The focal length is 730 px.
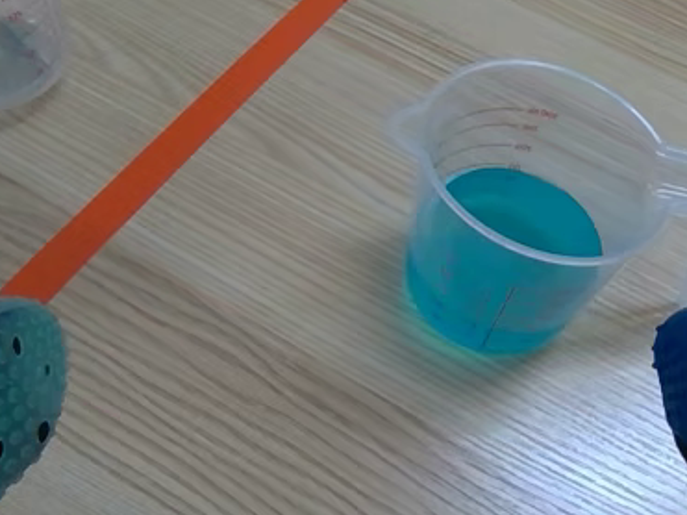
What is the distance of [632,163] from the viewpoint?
269 mm

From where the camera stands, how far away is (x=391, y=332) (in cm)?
30.8

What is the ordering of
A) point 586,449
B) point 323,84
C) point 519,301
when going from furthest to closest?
point 323,84
point 586,449
point 519,301

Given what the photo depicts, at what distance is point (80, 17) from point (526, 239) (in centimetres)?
26.2

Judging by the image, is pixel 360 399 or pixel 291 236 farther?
pixel 291 236

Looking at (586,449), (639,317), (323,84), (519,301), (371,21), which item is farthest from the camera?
(371,21)

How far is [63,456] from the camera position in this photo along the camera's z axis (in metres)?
0.279

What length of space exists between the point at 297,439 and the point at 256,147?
0.147m

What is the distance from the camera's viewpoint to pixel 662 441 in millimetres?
283

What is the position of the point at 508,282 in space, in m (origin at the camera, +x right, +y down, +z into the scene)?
(0.057, 0.009, 0.247)

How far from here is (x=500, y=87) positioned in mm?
273

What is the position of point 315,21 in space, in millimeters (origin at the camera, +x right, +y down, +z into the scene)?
(-14, -127, 405)

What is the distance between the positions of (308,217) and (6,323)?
24.1 cm

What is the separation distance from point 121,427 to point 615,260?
7.62 inches

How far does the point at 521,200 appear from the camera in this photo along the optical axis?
11.97 inches

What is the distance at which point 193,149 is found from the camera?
1.172ft

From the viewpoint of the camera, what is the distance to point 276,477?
0.276 meters

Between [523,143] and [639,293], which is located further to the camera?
[639,293]

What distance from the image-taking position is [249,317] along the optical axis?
311mm

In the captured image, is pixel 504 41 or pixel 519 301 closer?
pixel 519 301

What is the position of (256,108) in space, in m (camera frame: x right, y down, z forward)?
(-0.042, -0.073, 0.371)

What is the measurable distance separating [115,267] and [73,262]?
0.71 inches

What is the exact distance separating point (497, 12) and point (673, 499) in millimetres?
280
